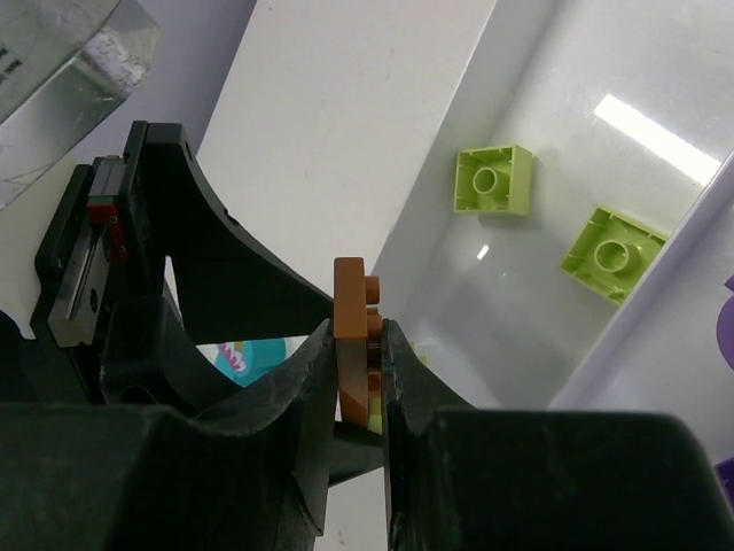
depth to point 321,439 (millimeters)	96
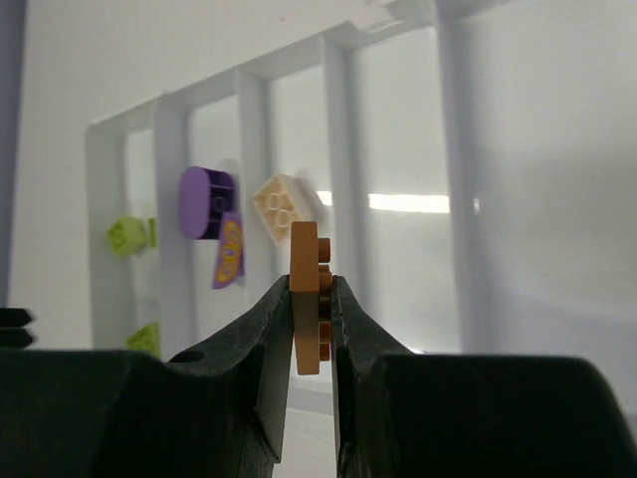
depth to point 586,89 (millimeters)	215
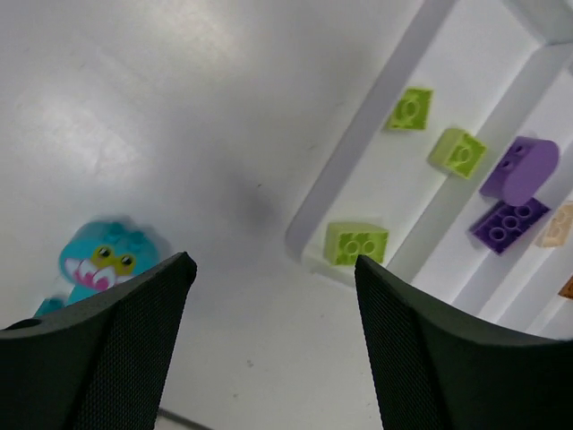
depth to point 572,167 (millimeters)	332
